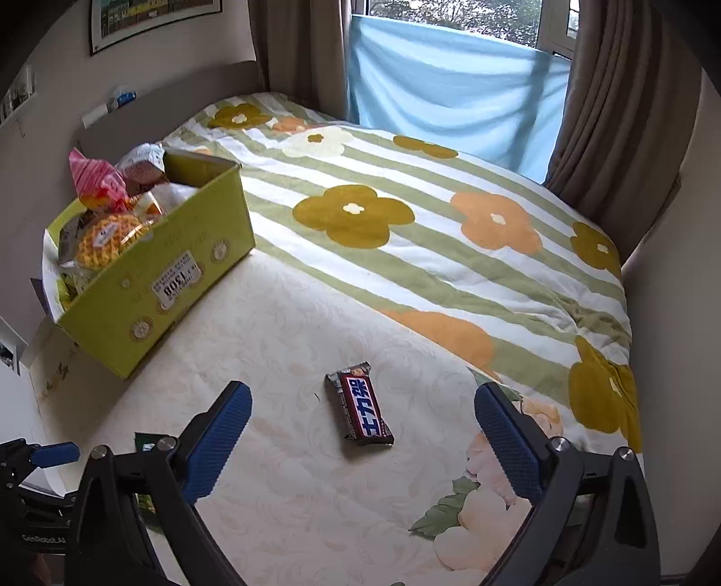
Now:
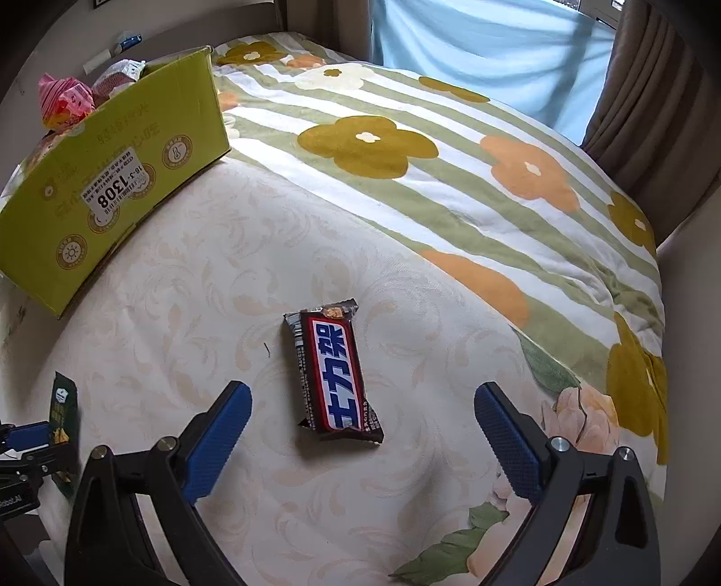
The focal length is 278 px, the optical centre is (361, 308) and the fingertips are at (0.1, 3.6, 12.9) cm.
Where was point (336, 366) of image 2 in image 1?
[363, 402]
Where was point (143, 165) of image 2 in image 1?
[197, 263]
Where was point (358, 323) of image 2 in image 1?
[372, 376]
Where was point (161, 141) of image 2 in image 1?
[209, 244]
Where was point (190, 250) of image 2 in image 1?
[245, 331]
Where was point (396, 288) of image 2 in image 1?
[392, 352]
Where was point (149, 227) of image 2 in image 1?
[201, 309]
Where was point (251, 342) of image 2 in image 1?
[306, 393]
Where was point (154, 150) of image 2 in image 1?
[204, 251]
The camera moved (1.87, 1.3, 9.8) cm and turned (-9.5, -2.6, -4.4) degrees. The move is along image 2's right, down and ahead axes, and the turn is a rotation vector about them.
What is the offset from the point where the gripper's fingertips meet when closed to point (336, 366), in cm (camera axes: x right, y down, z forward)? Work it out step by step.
In image 1: (363, 402)
Lens distortion: small
Without the rotation = (363, 402) rotated by (9.5, 2.6, 4.4) degrees = (370, 353)
Shift in x = 370 - 336 = 34 px
Pixels from centre = 370 - 361 = 9 px
Depth = (focal length * move right - pixels from centre * move ahead) / shift = (278 * 1.87 - 9 * 9.8) / 34 = (519.86 - 88.2) / 34 = 431.66 / 34 = 12.7 cm
Right of the camera = (x - centre x) * depth / focal length = (336 - 361) * 12.7 / 278 = -1.1 cm
Down from the camera = (y - centre y) * depth / focal length = (366 - 308) * 12.7 / 278 = 2.6 cm
From the fingertips = (right, down, depth) - fingertips = (-1.1, 2.6, 12.7) - (0.1, 3.6, 12.9) = (-1.2, -1.0, -0.2) cm
Between the fingers? yes
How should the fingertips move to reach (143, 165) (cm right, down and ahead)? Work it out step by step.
In image 1: (197, 263)
Lens distortion: too large to triangulate
Depth by eye: about 14.9 cm
Right of the camera: about -17.6 cm
Down from the camera: about -11.5 cm
From the fingertips = (right, down, depth) - fingertips = (-17.6, -11.5, 14.9) - (0.1, 3.6, 12.9) = (-17.7, -15.1, 2.0) cm
Between the fingers? no
